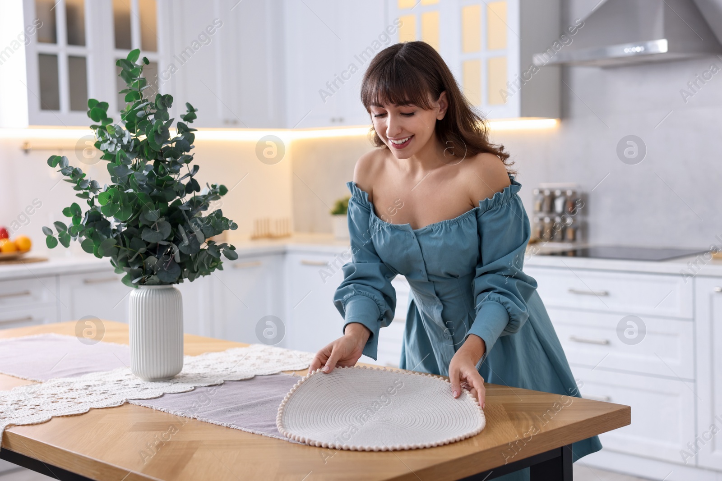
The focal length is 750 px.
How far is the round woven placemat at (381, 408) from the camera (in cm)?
117.1
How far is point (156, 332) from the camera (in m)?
1.437
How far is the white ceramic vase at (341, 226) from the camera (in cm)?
430.5
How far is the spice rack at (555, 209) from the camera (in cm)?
365.6
